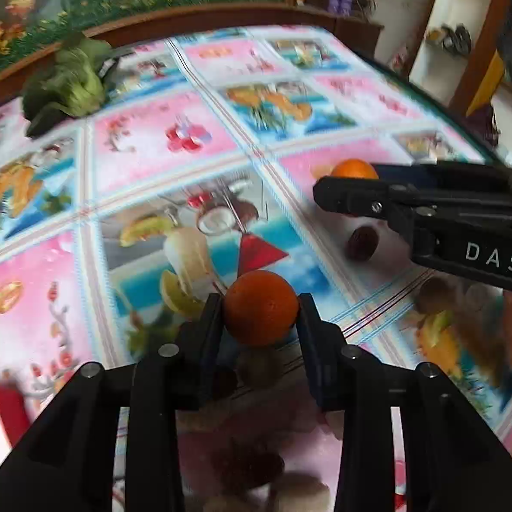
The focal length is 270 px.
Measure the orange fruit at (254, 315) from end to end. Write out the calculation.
Real span ≈ 3.2 cm
Edge pixels: (235, 338), (285, 280)
Span in the image = √((285 - 235)² + (338 - 280)²) = 77 px
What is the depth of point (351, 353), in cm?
7.5
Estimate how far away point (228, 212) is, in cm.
17.8
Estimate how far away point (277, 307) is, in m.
0.104
